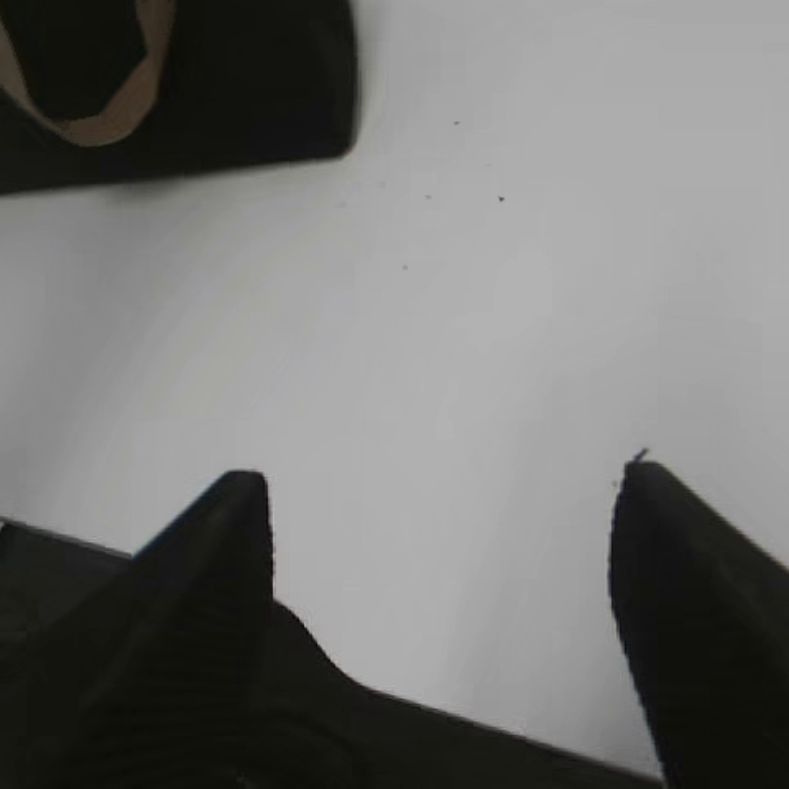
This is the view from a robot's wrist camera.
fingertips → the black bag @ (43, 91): 442 millimetres.
